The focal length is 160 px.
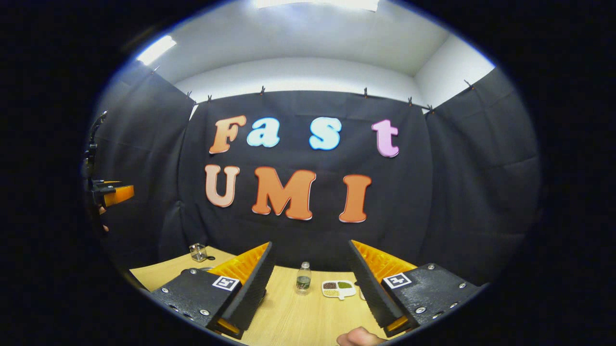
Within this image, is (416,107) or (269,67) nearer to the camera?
(416,107)

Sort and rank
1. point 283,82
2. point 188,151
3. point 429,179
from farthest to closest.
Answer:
point 283,82
point 188,151
point 429,179

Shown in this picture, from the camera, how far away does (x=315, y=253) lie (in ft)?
2.414

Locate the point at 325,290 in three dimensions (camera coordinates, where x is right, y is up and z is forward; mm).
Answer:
(65, -515, 451)

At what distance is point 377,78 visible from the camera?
3.113 ft

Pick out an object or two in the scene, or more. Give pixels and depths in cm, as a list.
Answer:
- divided dish (339, 288): 47.0 cm
- plastic bottle (302, 278): 45.1 cm

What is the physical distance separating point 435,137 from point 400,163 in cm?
28.8

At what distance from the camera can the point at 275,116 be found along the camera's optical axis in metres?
0.759

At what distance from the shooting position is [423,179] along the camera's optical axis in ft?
2.144

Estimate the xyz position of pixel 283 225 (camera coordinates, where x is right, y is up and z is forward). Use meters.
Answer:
(-0.132, -0.288, 0.755)

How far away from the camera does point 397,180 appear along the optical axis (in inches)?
26.80

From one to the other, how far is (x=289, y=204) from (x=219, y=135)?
61.2 cm

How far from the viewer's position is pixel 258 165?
2.500 ft

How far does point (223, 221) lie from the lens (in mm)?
806

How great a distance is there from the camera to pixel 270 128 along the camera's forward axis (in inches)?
29.90

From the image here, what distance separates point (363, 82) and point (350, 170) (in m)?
0.866

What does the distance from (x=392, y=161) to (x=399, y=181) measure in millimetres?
120
